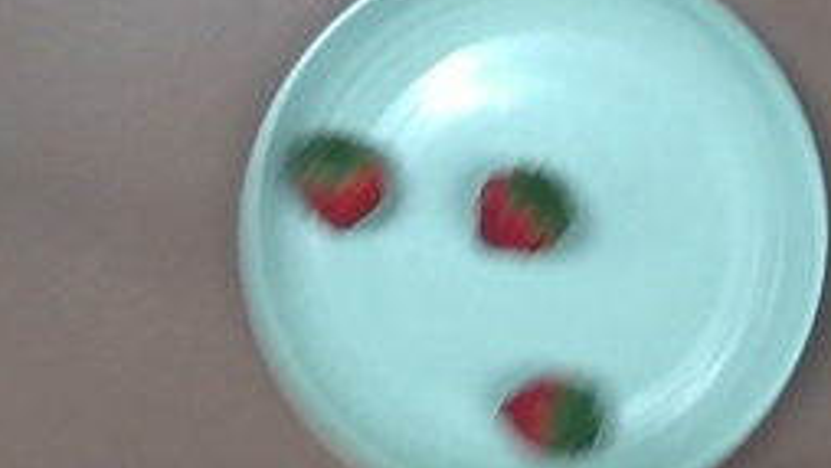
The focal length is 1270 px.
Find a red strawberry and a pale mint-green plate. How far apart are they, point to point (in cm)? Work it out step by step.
Red strawberry: at (338, 168), depth: about 44.1 cm
Pale mint-green plate: at (561, 54), depth: about 44.3 cm
Gap across the image: about 8.7 cm
Depth gap = 44.3 - 44.1 = 0.2 cm
Straight-line distance = sqrt(gap across the image^2 + depth gap^2) = sqrt(8.7^2 + 0.2^2) = 8.7 cm
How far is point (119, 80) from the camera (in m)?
0.479
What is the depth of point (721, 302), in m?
0.438
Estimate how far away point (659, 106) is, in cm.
43.9
